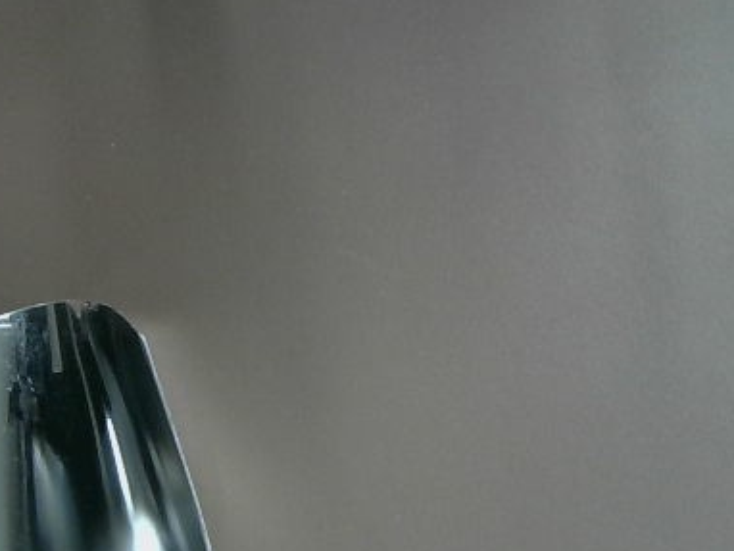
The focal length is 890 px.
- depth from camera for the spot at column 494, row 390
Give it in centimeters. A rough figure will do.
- It's about 31 centimeters away.
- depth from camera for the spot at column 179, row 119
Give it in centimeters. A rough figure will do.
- It's about 30 centimeters away.
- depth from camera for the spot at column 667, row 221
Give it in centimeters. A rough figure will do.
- It's about 31 centimeters away.
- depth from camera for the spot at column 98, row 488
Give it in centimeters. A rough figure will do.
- It's about 28 centimeters away.
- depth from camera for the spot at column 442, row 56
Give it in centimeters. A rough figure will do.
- It's about 30 centimeters away.
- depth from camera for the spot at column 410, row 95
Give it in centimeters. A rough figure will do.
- It's about 30 centimeters away.
